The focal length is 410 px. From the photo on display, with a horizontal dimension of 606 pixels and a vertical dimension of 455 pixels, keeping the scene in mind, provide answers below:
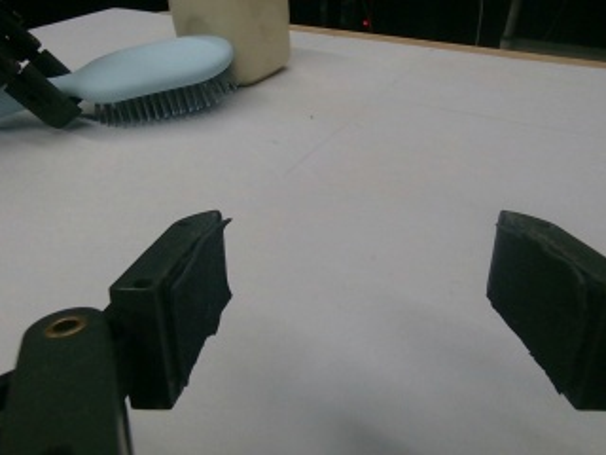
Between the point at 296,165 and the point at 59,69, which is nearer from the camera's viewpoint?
the point at 296,165

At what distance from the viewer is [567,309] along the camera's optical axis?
72 mm

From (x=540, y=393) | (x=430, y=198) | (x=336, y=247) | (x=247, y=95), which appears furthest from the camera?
(x=247, y=95)

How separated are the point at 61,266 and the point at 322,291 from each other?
0.402 feet

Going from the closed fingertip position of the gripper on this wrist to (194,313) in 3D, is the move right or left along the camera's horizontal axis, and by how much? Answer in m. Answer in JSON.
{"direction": "left", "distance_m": 0.036}

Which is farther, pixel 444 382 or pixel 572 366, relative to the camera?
pixel 444 382

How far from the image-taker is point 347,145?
271mm

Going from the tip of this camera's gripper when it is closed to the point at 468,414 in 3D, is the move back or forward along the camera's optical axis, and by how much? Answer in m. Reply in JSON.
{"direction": "forward", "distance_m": 0.019}

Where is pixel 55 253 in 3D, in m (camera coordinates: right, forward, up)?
(-0.119, 0.203, -0.012)

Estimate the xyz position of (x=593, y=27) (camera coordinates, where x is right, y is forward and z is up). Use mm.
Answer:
(1004, 1358, 691)

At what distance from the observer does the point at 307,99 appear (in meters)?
0.33

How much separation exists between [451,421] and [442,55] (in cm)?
37.4

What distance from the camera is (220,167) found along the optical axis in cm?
25.8

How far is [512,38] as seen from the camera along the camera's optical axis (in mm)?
1446

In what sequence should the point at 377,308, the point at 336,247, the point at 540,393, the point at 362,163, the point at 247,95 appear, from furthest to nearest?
the point at 247,95, the point at 362,163, the point at 336,247, the point at 377,308, the point at 540,393

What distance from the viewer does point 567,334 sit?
7.2 centimetres

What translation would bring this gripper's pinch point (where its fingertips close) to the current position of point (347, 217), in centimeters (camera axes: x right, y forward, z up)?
(0.8, 10.1, 1.2)

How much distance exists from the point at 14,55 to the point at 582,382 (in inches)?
14.74

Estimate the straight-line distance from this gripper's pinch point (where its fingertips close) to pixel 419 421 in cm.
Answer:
6.3

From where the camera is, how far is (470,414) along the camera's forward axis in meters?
0.13

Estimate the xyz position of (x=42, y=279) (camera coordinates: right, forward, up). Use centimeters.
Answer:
(-11.7, 19.0, -2.3)

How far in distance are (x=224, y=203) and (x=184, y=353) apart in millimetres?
158

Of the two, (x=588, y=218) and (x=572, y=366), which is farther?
(x=588, y=218)

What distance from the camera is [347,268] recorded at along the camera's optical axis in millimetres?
184

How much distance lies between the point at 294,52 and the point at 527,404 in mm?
398

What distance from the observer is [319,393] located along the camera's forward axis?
0.458 ft

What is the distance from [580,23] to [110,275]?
5.719 feet
